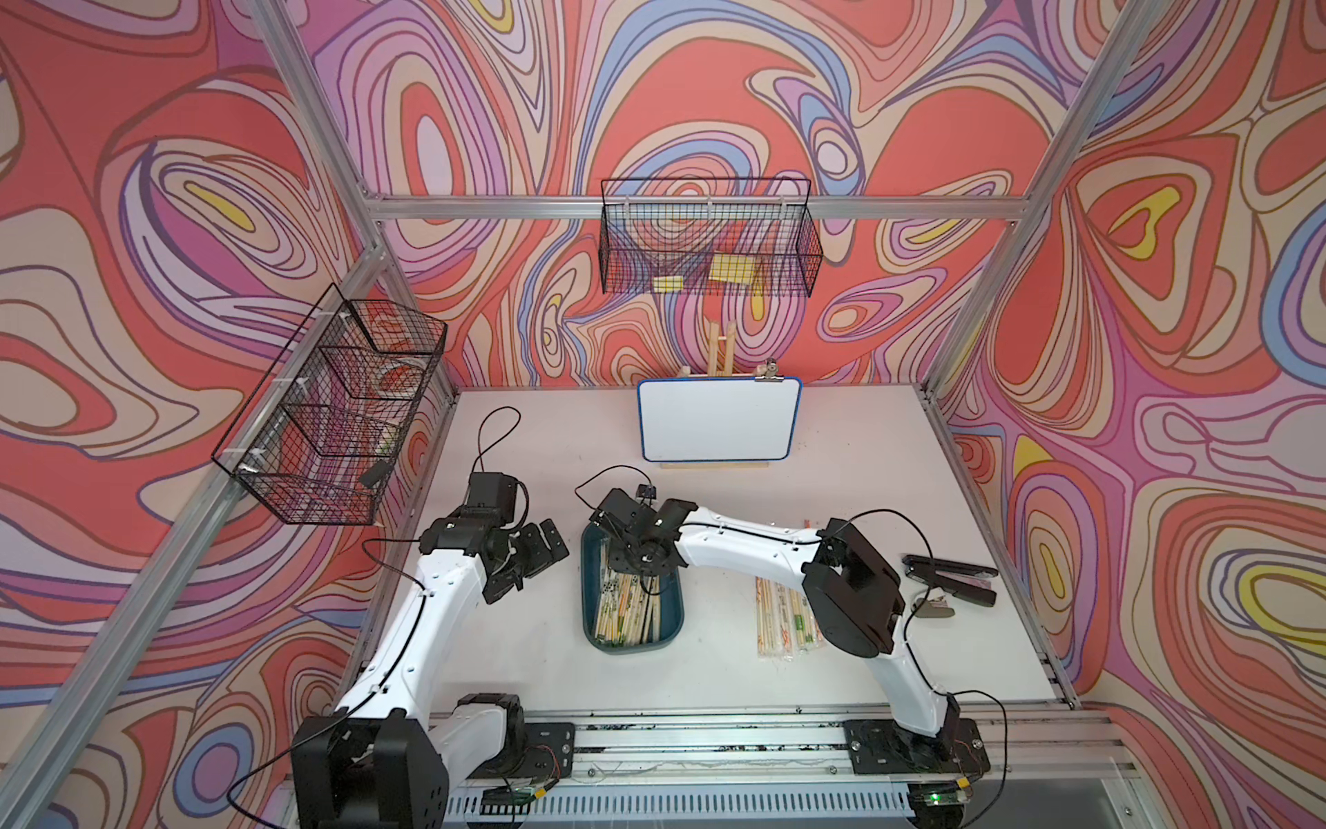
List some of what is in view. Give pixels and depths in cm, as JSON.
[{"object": "red green chopstick pack", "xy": [766, 593], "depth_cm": 90.2}, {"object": "yellow note large", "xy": [724, 267], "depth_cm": 91.1}, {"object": "white board blue frame", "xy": [702, 419], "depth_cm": 96.4}, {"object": "wooden easel", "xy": [726, 369], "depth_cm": 91.3}, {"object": "metal binder clip", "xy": [769, 372], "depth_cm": 88.5}, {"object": "yellow note small", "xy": [674, 284], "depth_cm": 84.3}]
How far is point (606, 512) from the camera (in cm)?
70.7
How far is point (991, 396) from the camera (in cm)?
105.1
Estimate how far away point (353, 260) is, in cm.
90.4
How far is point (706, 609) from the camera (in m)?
0.895
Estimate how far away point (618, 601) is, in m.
0.879
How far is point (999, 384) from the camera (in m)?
1.016
